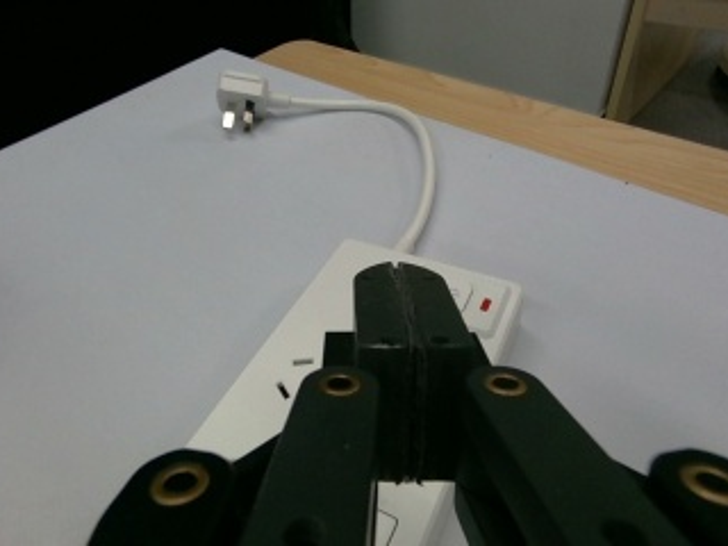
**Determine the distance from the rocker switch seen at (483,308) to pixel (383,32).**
~157.5 centimetres

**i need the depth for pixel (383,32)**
~156.6 centimetres

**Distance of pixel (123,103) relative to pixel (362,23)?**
~134.0 centimetres

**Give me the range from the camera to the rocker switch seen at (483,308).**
~19.5 centimetres

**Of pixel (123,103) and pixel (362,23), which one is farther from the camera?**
pixel (362,23)

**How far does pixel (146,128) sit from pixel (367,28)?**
~138.1 centimetres

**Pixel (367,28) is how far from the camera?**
~158.8 centimetres

